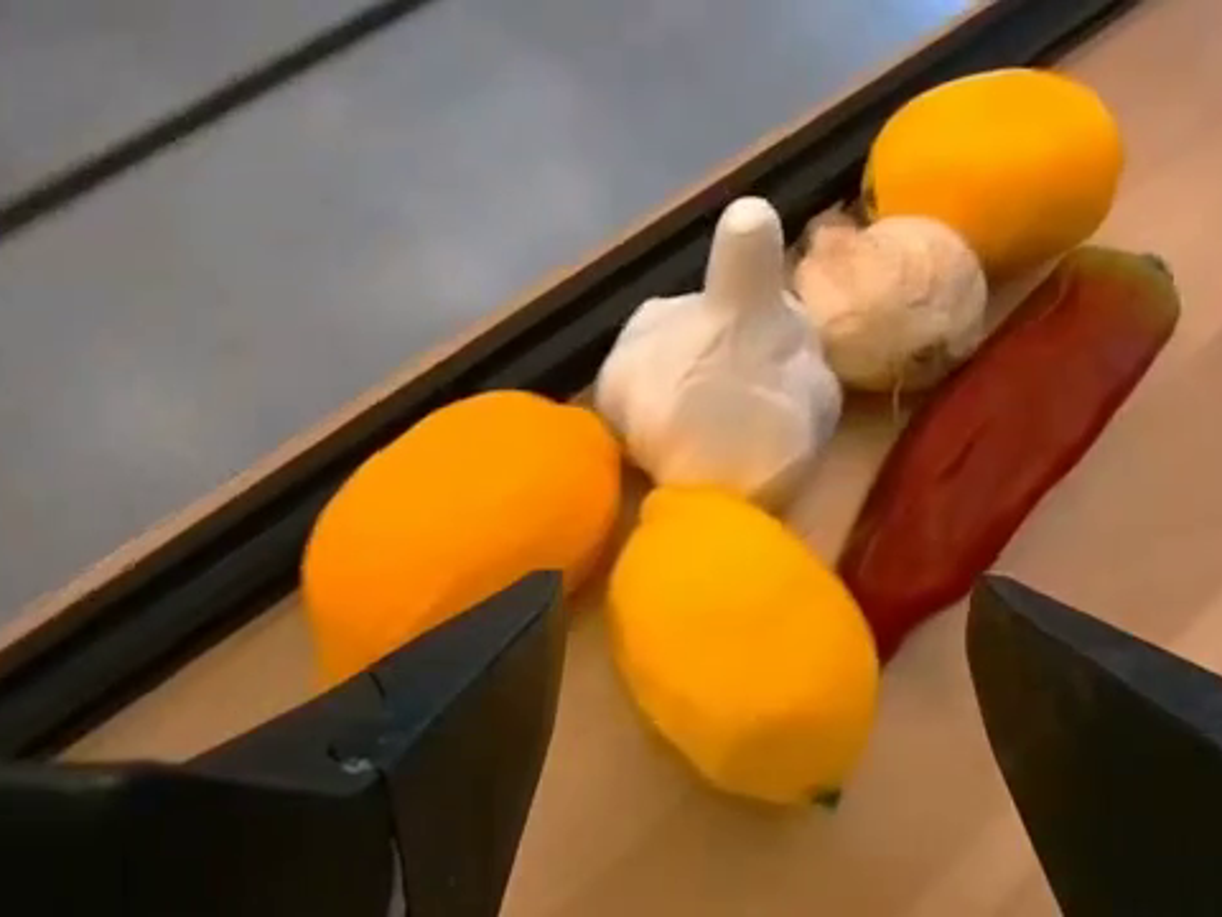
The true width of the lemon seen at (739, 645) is 6.2 centimeters.
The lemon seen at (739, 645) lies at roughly 15.3 centimeters from the camera.
